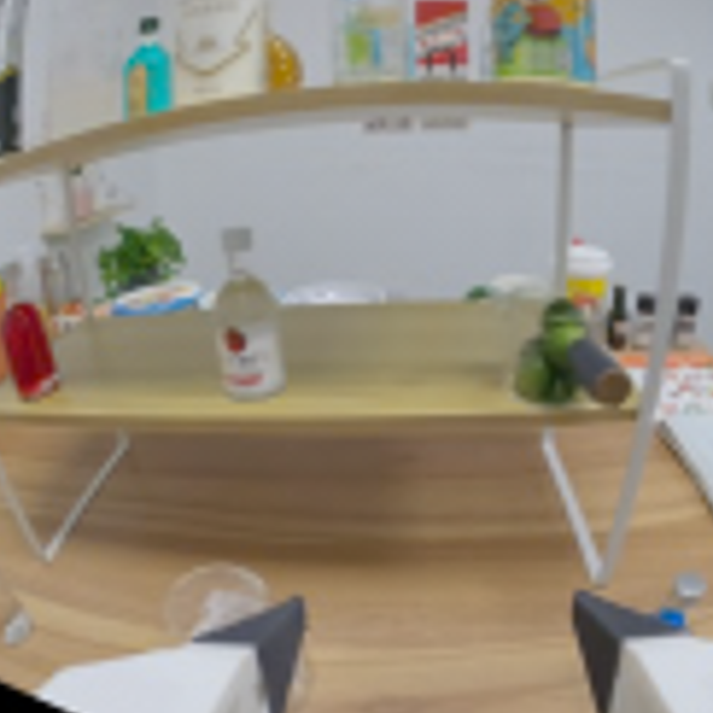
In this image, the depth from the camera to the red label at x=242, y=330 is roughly 28.1 cm.
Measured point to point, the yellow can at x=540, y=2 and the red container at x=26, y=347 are 37.9 cm apart.
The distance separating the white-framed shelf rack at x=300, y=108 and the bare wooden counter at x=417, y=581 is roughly 32.5 cm.
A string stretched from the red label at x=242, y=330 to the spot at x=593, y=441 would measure 39.7 cm.
